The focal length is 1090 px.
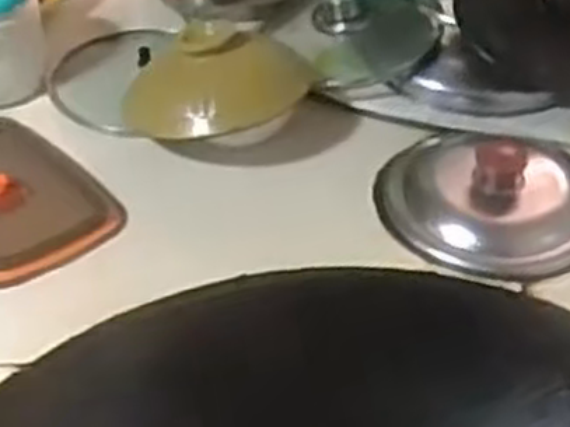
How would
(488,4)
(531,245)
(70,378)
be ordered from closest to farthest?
1. (70,378)
2. (531,245)
3. (488,4)

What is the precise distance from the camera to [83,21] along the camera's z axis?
105.9 cm

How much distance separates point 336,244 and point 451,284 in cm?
9.3

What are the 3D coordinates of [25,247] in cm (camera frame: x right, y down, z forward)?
(-19.3, 2.5, 83.0)

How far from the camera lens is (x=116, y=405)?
0.756 m

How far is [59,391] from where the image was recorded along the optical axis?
73.9 cm

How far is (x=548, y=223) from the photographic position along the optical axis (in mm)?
846

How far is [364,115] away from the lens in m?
0.957

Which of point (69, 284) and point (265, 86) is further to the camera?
point (265, 86)

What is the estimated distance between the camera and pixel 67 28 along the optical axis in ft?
3.452

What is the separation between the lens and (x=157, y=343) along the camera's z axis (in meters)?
0.778

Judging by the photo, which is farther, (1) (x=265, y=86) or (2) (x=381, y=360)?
(1) (x=265, y=86)

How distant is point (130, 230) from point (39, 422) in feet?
0.572

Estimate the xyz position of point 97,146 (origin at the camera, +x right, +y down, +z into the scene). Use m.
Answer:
(-0.156, -0.056, 0.922)

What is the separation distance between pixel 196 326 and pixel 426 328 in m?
0.168

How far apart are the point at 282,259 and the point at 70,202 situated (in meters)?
0.175

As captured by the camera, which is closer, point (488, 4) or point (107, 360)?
point (107, 360)

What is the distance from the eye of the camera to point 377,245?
0.830 m

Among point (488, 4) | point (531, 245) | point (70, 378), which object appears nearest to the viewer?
point (70, 378)

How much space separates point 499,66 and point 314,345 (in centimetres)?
31.6

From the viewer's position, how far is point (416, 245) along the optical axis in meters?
0.833

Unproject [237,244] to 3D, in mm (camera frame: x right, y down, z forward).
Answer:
(-36, 23, 827)

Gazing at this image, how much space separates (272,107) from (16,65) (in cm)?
24.4
